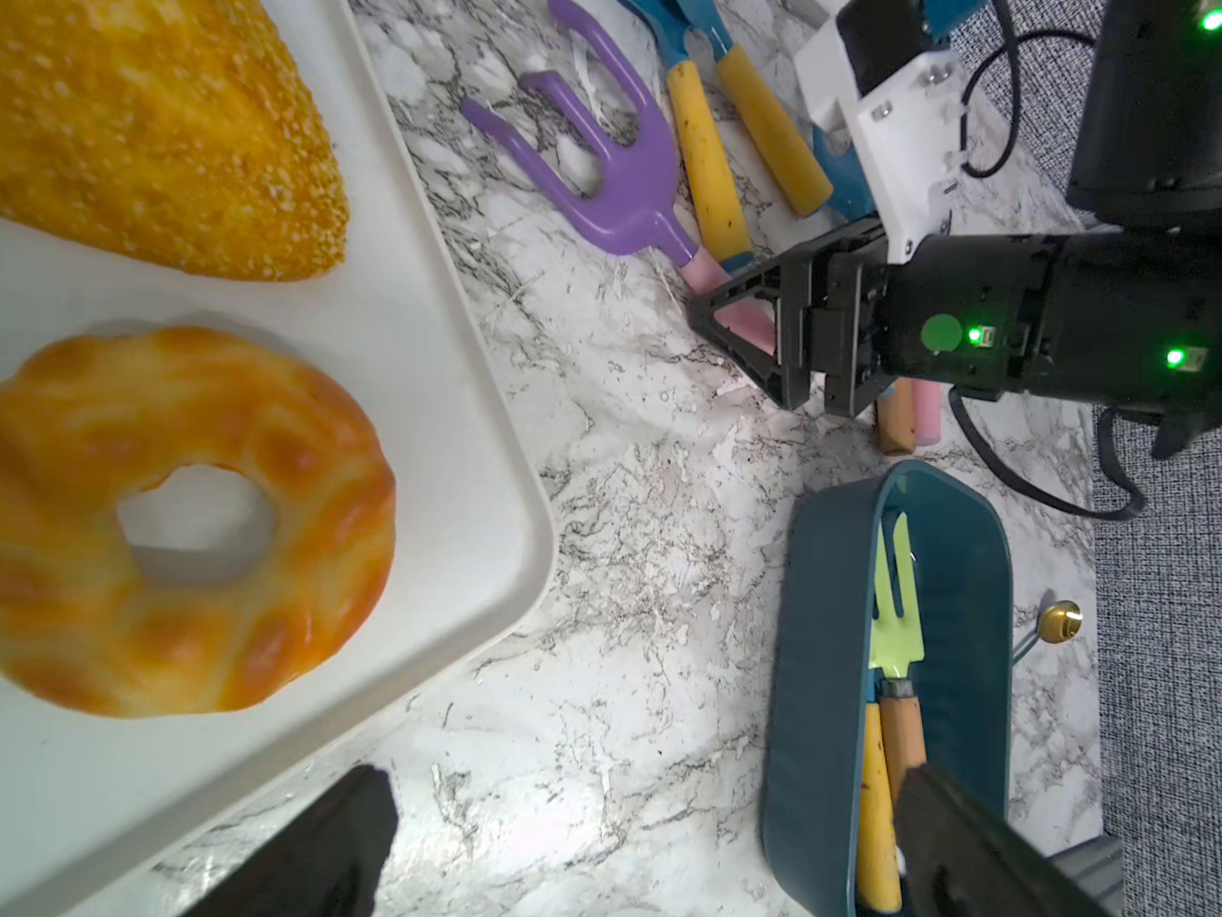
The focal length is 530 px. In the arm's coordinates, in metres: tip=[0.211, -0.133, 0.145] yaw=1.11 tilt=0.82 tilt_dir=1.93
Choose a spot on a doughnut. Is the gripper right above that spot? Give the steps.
Doughnut: at (153, 520)
Spot straight below the gripper: (433, 662)
Offset right in the image ≈ -0.081 m
Offset up in the image ≈ 0.048 m
Image right, in the arm's axes = (cos(yaw), sin(yaw)) = (cos(1.11), sin(1.11)) = (0.445, 0.896)
Image up, in the arm's axes = (-sin(yaw), cos(yaw)) = (-0.896, 0.445)
Move = offset right × image right + offset up × image up = -0.081 × (0.445, 0.896) + 0.048 × (-0.896, 0.445) = (-0.079, -0.051) m
Goal = tip + move = (0.211, -0.133) + (-0.079, -0.051) = (0.132, -0.184) m
Length of the move = √((-0.079)² + (-0.051)²) = 0.094 m
Lined up (within 0.02 m)? 0.094 ≥ 0.02, so no
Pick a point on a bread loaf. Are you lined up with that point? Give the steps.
Bread loaf: at (103, 124)
Spot straight below the gripper: (433, 662)
Offset right in the image ≈ -0.092 m
Offset up in the image ≈ 0.138 m
Image right, in the arm's axes = (cos(yaw), sin(yaw)) = (cos(1.11), sin(1.11)) = (0.445, 0.896)
Image up, in the arm's axes = (-sin(yaw), cos(yaw)) = (-0.896, 0.445)
Move = offset right × image right + offset up × image up = -0.092 × (0.445, 0.896) + 0.138 × (-0.896, 0.445) = (-0.165, -0.021) m
Goal = tip + move = (0.211, -0.133) + (-0.165, -0.021) = (0.046, -0.154) m
Length of the move = √((-0.165)² + (-0.021)²) = 0.166 m
Lined up (within 0.02 m)? 0.166 ≥ 0.02, so no
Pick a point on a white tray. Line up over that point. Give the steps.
White tray: at (395, 330)
Spot straight below the gripper: (433, 662)
Offset right in the image ≈ -0.016 m
Offset up in the image ≈ 0.116 m
Image right, in the arm's axes = (cos(yaw), sin(yaw)) = (cos(1.11), sin(1.11)) = (0.445, 0.896)
Image up, in the arm's axes = (-sin(yaw), cos(yaw)) = (-0.896, 0.445)
Move = offset right × image right + offset up × image up = -0.016 × (0.445, 0.896) + 0.116 × (-0.896, 0.445) = (-0.111, 0.037) m
Goal = tip + move = (0.211, -0.133) + (-0.111, 0.037) = (0.100, -0.096) m
Length of the move = √((-0.111)² + 0.037²) = 0.117 m
Lined up before the move (within 0.02 m)? 0.117 ≥ 0.02, so no
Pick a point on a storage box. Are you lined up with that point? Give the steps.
Storage box: at (816, 662)
Spot straight below the gripper: (433, 662)
Offset right in the image ≈ 0.188 m
Offset up in the image ≈ -0.018 m
Image right, in the arm's axes = (cos(yaw), sin(yaw)) = (cos(1.11), sin(1.11)) = (0.445, 0.896)
Image up, in the arm's axes = (-sin(yaw), cos(yaw)) = (-0.896, 0.445)
Move = offset right × image right + offset up × image up = 0.188 × (0.445, 0.896) + (-0.018) × (-0.896, 0.445) = (0.100, 0.160) m
Goal = tip + move = (0.211, -0.133) + (0.100, 0.160) = (0.311, 0.027) m
Length of the move = √(0.100² + 0.160²) = 0.189 m
Lined up (within 0.02 m)? 0.189 ≥ 0.02, so no
